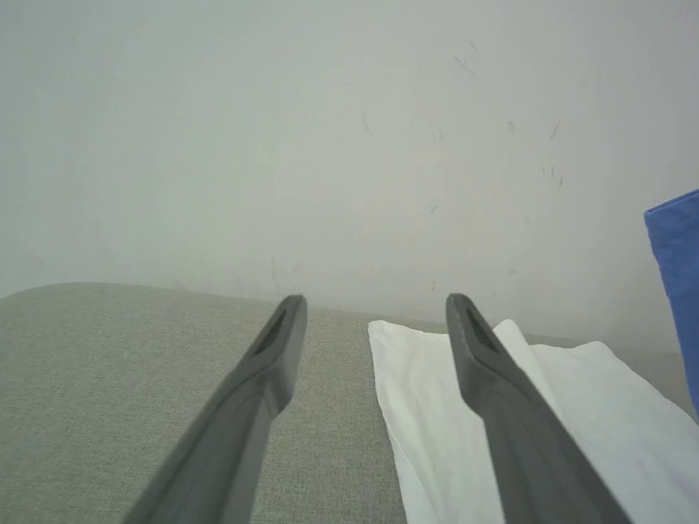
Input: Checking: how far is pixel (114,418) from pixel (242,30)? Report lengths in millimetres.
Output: 448
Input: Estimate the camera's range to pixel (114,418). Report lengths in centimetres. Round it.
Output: 28
